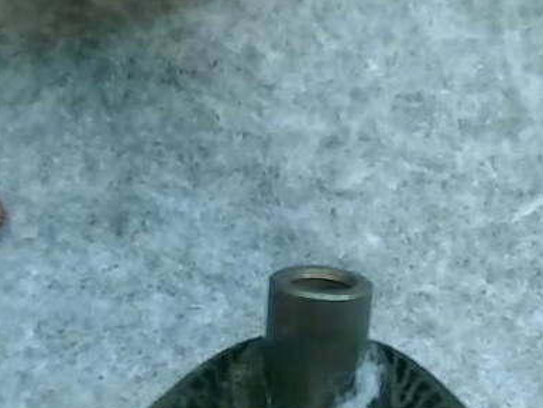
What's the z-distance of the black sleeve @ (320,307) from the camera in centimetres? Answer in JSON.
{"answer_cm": 10.4}

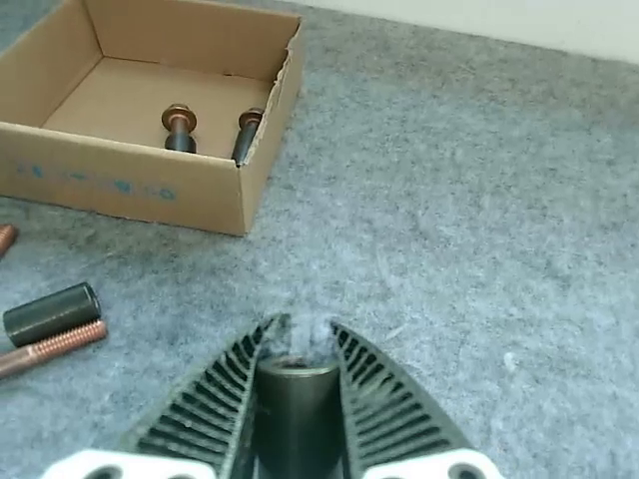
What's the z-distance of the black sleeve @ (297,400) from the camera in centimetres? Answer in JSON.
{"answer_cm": 9.7}

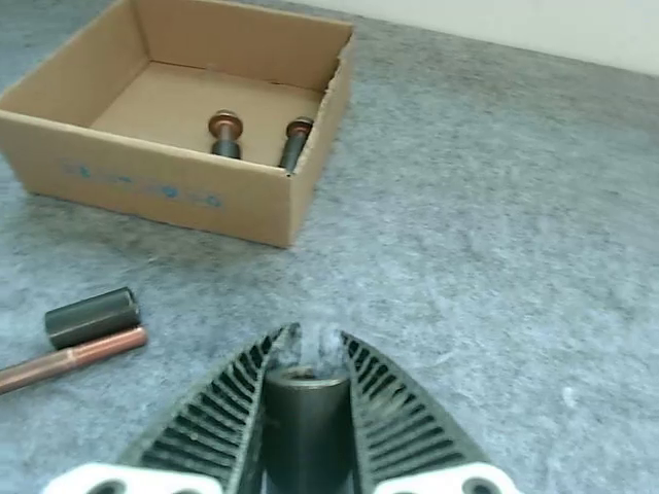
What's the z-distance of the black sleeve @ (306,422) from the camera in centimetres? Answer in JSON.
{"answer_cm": 9.6}

